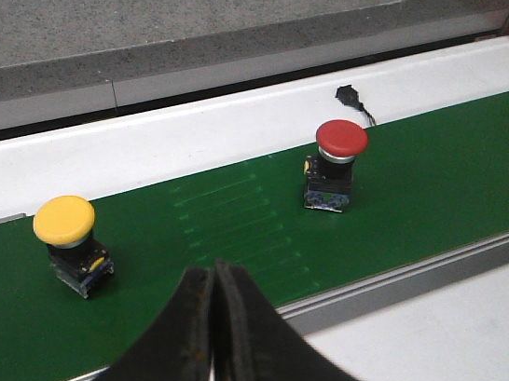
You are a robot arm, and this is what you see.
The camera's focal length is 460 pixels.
(1) Estimate the red button at 342,138's real width, not how big it looks in the image. In metres, please. Tell me briefly.
Solution: About 0.037 meters, judging by the image.
(2) Let me know the depth of the green conveyor belt. In metres, please. Tell me briefly.
Solution: The green conveyor belt sits about 0.322 meters away.
(3) Can I get the width of the yellow button at 64,219 in metres? Tell me briefly.
Solution: Around 0.038 meters, I'd say.
